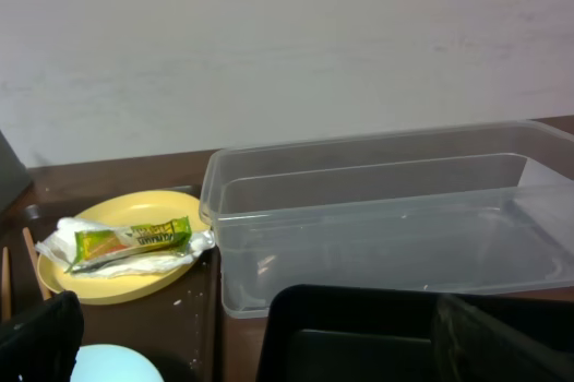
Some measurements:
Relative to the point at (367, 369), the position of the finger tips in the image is higher.
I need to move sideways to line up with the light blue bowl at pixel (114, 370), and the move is 9.7 centimetres to the left.
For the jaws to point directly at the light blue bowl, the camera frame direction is down.
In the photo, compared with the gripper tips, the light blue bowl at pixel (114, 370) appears lower.
